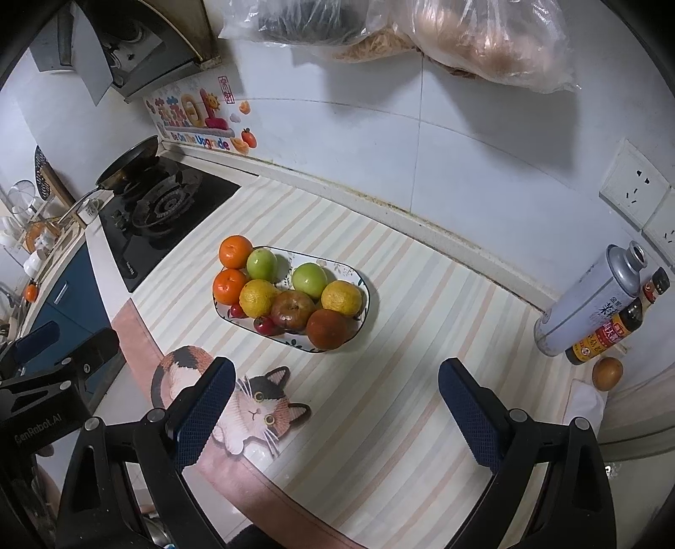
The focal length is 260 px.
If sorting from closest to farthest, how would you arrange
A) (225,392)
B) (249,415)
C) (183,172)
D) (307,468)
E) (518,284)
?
(225,392), (307,468), (249,415), (518,284), (183,172)

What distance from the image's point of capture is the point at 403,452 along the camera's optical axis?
0.980ft

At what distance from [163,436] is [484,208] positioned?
43.4cm

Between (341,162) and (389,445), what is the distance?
0.486 metres

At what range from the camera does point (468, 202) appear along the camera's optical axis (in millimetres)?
355

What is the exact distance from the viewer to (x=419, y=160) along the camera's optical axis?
1.170 ft

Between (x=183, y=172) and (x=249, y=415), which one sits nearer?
(x=249, y=415)

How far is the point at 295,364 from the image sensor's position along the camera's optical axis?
15.07 inches

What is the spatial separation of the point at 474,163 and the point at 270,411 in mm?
460

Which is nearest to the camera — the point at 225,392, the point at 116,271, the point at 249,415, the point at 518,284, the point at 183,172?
the point at 225,392

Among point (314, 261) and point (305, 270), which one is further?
point (314, 261)

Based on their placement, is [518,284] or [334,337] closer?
[334,337]

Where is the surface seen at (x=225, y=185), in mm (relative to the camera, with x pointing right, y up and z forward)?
(-312, 288, 651)

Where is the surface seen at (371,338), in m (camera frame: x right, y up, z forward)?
(0.055, -0.077, 0.392)

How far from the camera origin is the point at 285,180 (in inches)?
23.77

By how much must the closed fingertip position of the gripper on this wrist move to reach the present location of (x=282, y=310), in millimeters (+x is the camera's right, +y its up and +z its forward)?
(-76, 5, 232)

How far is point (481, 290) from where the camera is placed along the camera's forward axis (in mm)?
412

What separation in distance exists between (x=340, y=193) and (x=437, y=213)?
0.209 meters

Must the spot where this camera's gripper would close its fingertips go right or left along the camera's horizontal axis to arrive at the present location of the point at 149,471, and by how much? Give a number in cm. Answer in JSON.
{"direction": "left", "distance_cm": 5.1}

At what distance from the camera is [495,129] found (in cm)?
23.6

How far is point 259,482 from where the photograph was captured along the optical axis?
0.948 ft

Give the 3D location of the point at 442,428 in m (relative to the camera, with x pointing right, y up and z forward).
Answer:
(0.151, -0.199, 0.308)

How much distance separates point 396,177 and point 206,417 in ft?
1.428

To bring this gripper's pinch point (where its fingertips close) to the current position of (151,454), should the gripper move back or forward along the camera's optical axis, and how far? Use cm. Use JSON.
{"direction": "back", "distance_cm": 8.0}

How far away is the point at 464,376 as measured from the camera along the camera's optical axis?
0.096 metres

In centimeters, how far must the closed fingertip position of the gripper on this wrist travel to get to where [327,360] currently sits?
26.3

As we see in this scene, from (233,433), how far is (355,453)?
0.182 metres
